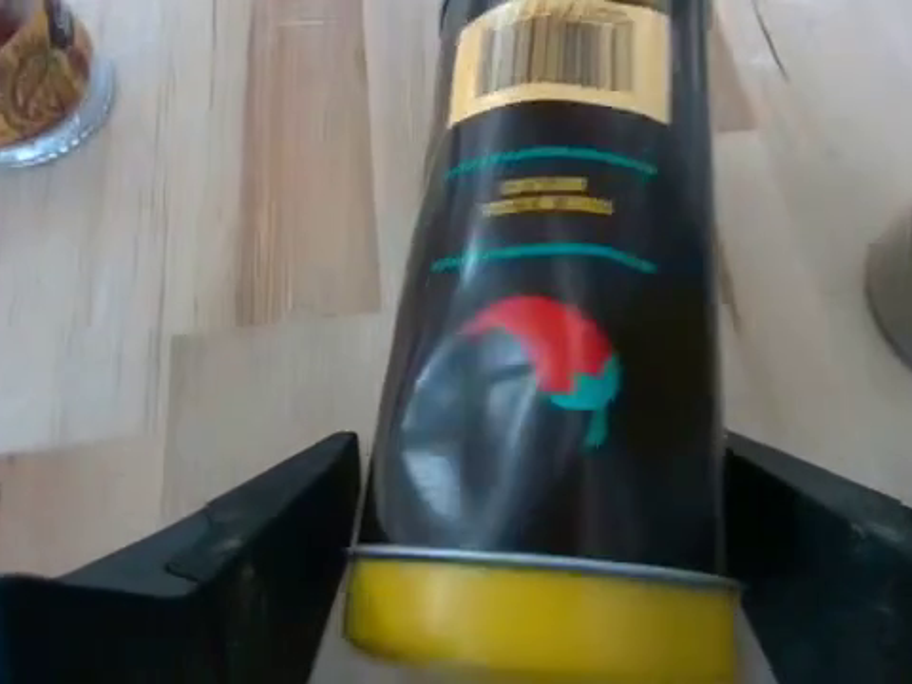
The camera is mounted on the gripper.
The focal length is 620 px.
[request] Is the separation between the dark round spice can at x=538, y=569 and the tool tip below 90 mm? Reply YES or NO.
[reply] YES
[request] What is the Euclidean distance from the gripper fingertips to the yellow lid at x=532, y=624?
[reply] ~49 mm
